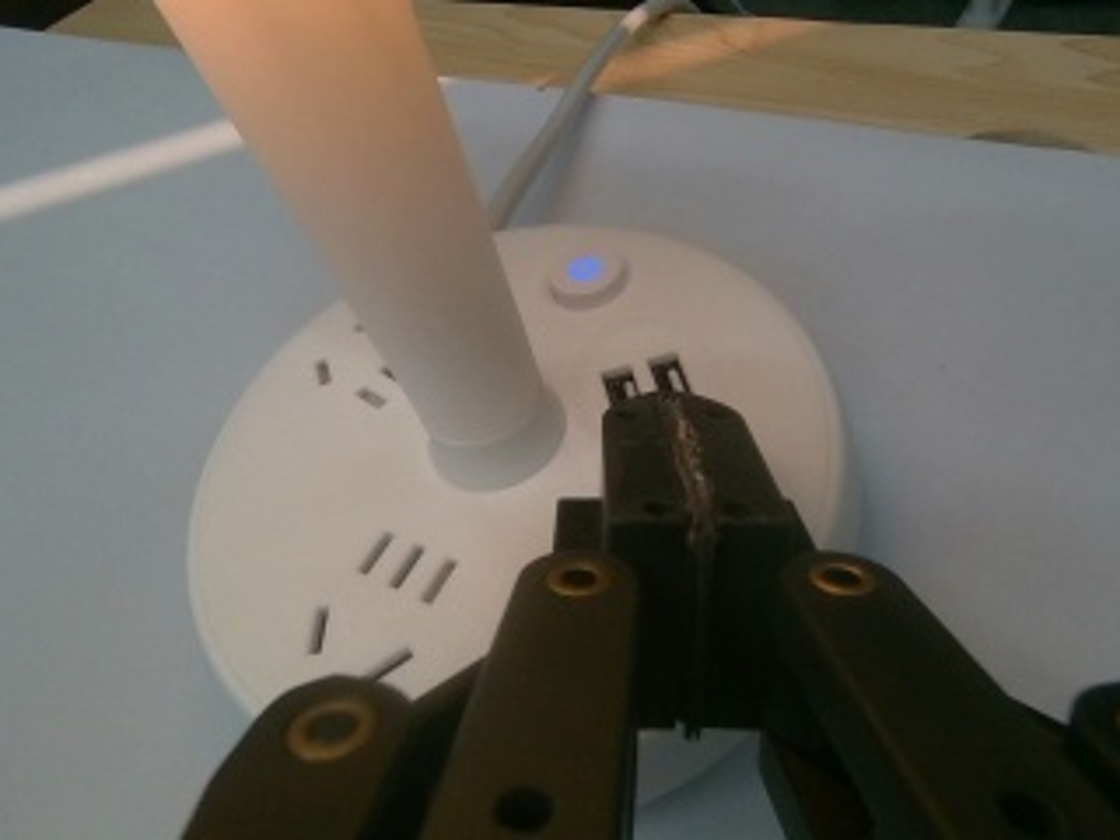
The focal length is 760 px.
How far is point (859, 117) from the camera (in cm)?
25.8
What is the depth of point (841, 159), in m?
0.212
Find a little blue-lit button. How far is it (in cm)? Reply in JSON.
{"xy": [589, 274], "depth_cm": 15.1}
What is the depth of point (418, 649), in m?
0.111
